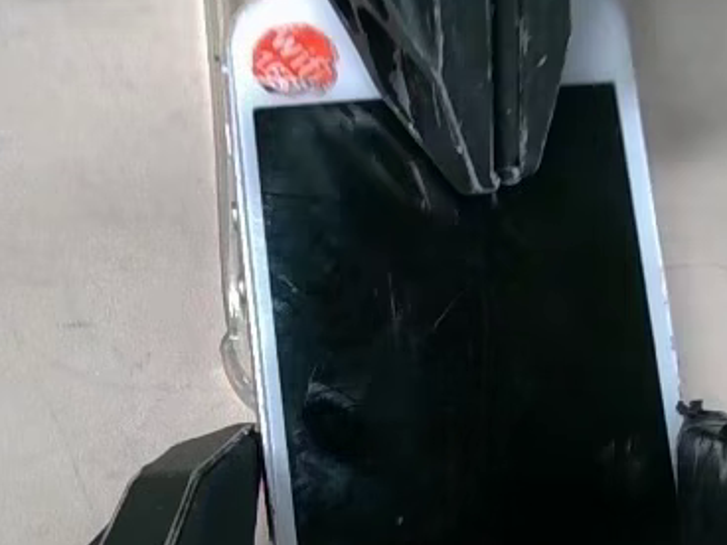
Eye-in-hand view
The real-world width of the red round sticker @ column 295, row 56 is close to 0.011 metres.
